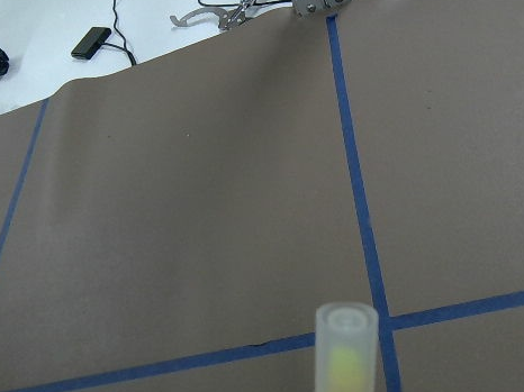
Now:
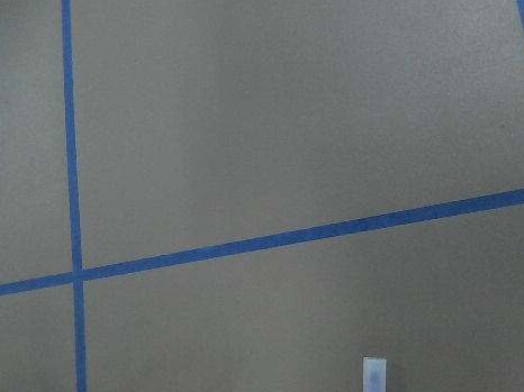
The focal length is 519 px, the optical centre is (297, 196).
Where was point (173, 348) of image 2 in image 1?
out of view
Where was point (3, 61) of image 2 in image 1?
[269, 122]
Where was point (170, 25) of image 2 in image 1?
[465, 76]
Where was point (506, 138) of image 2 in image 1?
out of view
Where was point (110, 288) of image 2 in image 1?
[433, 338]
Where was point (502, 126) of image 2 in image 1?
out of view
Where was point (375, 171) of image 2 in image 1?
out of view
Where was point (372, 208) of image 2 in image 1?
out of view
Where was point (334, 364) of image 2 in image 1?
out of view
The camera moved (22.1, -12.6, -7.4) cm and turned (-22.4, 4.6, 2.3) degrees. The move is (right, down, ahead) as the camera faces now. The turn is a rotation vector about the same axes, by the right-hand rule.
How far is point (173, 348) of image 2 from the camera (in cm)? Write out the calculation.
Match in image 1: out of view, so can't triangulate
Depth ~ 41.1 cm
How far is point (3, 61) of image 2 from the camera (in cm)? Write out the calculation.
Match in image 1: (269, 122)
Lens distortion: small
Corrected for the turn = (269, 122) rotated by (22.4, -4.6, -2.3) degrees = (211, -109)
Shift in x = 211 - 3 = 208 px
Pixels from centre = 211 - 297 = -86 px
Depth = (focal length * move right - pixels from centre * move ahead) / shift = (519 * 22.1 - (-86) * (-7.4)) / 208 = (11469.9 - 636.4) / 208 = 10833.5 / 208 = 52.1 cm
